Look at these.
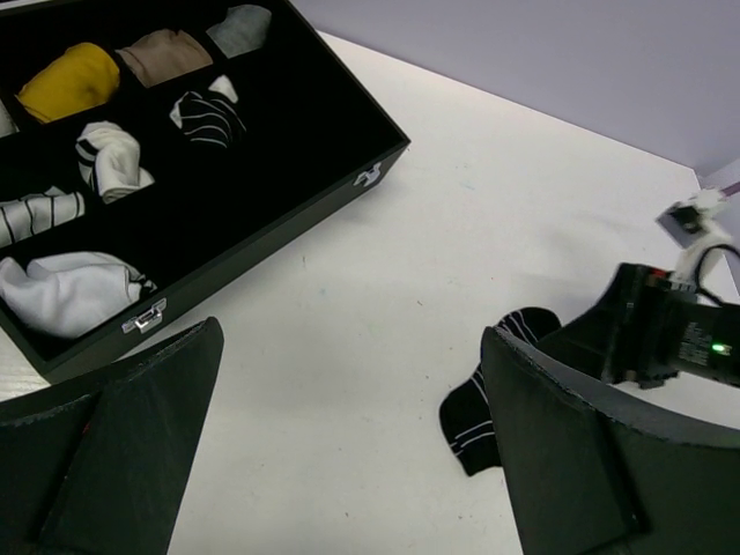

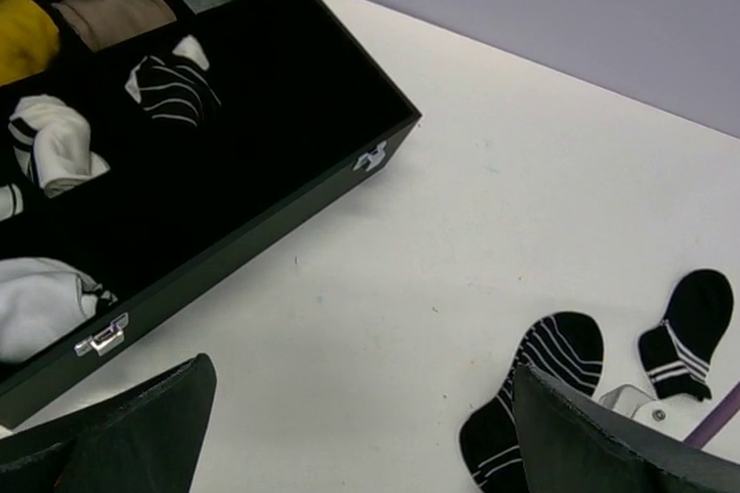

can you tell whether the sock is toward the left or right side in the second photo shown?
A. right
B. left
A
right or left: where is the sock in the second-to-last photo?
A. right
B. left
B
